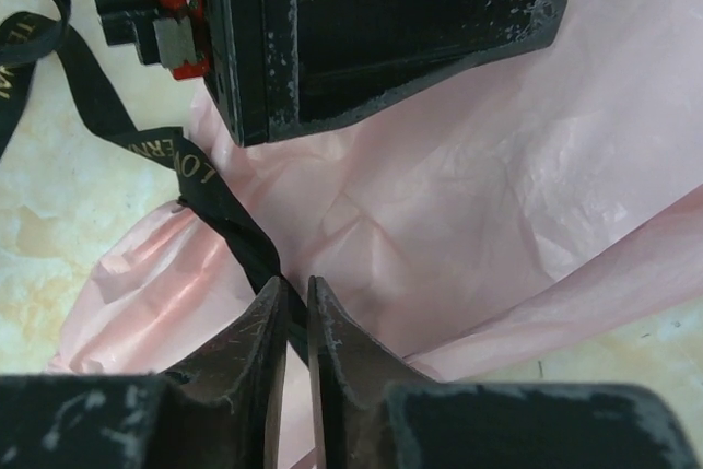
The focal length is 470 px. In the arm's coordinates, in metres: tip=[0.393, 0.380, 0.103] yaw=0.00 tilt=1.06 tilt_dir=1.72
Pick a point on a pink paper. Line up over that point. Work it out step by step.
Pink paper: at (458, 208)
Spot straight below the gripper: (343, 292)
Gap right in the picture ≈ 0.052 m
Gap up in the picture ≈ 0.031 m
Picture right, in the arm's axes = (cos(yaw), sin(yaw)) = (cos(0.00), sin(0.00)) = (1.000, 0.000)
Picture up, in the arm's axes = (-sin(yaw), cos(yaw)) = (0.000, 1.000)
Move = gap right * picture right + gap up * picture up = 0.052 * (1.000, 0.000) + 0.031 * (0.000, 1.000) = (0.052, 0.031) m
Goal = tip + move = (0.393, 0.380) + (0.052, 0.031) = (0.445, 0.411) m
Length of the move = sqrt(0.052^2 + 0.031^2) = 0.061 m
Already lined up (within 0.02 m)? 0.061 >= 0.02, so no
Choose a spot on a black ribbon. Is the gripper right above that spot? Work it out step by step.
Black ribbon: at (160, 142)
Spot straight below the gripper: (343, 292)
Gap right in the picture ≈ -0.099 m
Gap up in the picture ≈ 0.081 m
Picture right, in the arm's axes = (cos(yaw), sin(yaw)) = (cos(0.00), sin(0.00)) = (1.000, 0.000)
Picture up, in the arm's axes = (-sin(yaw), cos(yaw)) = (0.000, 1.000)
Move = gap right * picture right + gap up * picture up = -0.099 * (1.000, 0.000) + 0.081 * (0.000, 1.000) = (-0.099, 0.081) m
Goal = tip + move = (0.393, 0.380) + (-0.099, 0.081) = (0.294, 0.461) m
Length of the move = sqrt((-0.099)^2 + 0.081^2) = 0.128 m
Lined up (within 0.02 m)? 0.128 >= 0.02, so no
